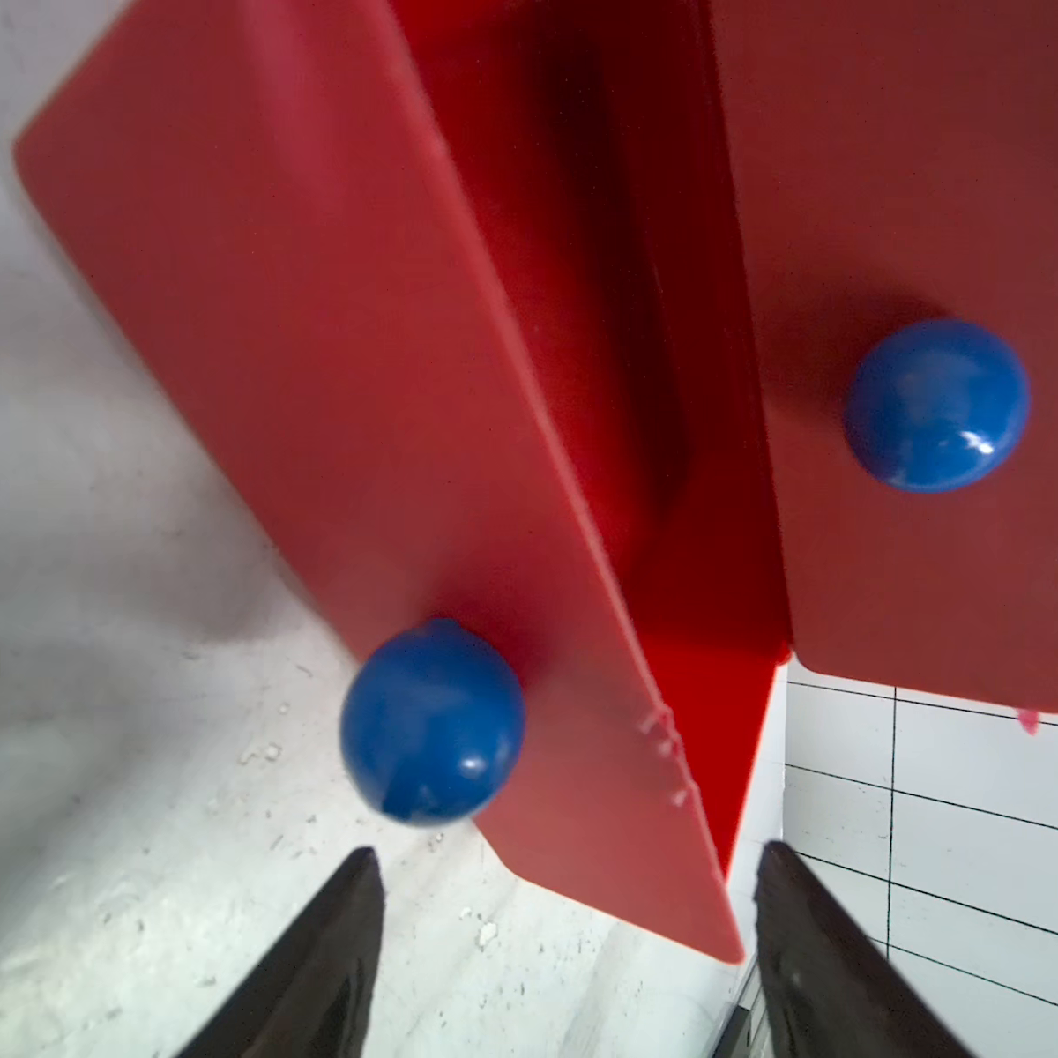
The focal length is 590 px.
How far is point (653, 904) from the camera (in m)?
0.142
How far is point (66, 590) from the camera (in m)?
0.091
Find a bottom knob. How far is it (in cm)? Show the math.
Pixel: (433, 724)
Opposite edges: (356, 677), (509, 777)
Size in the image = √((509 − 356)² + (777 − 677)²) = 183 px
Real size ≈ 2.9 cm
Distance = focal length × real size / size in the image = 590 × 2.9 / 183 = 9.3 cm
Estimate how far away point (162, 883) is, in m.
0.104
